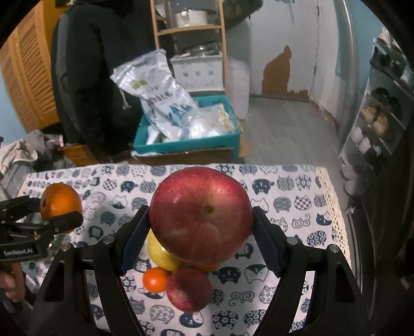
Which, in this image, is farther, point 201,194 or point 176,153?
point 176,153

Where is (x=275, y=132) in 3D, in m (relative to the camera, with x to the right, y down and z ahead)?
(0.539, -0.250, 1.032)

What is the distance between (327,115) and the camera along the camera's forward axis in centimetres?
111.5

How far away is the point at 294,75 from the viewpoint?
1.17 meters

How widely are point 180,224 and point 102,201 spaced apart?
32.8 cm

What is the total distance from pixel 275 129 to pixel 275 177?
880 mm

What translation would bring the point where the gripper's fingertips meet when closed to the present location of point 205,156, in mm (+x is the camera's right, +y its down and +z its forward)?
(16, -72, 394)

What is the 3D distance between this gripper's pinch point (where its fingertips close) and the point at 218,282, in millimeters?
185

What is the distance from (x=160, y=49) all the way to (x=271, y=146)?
82.7 centimetres

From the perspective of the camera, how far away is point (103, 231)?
11.04 inches

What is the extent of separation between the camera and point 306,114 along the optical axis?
1.18 meters

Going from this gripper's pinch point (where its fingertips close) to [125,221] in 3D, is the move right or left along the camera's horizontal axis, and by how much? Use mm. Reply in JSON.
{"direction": "left", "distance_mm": 162}

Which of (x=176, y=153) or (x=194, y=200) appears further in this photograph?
(x=176, y=153)

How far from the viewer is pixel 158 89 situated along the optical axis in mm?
524

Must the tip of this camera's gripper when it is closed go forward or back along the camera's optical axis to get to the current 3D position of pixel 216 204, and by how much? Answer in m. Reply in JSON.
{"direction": "back", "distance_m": 0.038}

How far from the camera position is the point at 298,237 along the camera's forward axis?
0.24 metres

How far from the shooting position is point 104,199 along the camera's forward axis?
0.33 m

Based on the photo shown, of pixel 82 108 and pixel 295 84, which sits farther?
pixel 295 84

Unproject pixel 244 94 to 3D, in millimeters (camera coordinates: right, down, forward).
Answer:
(304, -497, 977)

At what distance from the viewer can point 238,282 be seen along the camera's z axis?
0.21m

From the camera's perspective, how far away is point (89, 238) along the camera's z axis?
0.858 ft

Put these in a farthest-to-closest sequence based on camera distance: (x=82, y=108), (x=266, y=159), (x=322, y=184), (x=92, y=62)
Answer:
(x=266, y=159), (x=82, y=108), (x=92, y=62), (x=322, y=184)

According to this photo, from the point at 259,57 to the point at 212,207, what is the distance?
60.49 inches

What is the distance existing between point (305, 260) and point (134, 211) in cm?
33.4

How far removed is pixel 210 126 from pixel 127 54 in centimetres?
43.4

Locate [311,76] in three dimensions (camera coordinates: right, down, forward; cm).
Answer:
(112.9, -91.8, 112.6)

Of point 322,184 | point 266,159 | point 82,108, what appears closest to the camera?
point 322,184
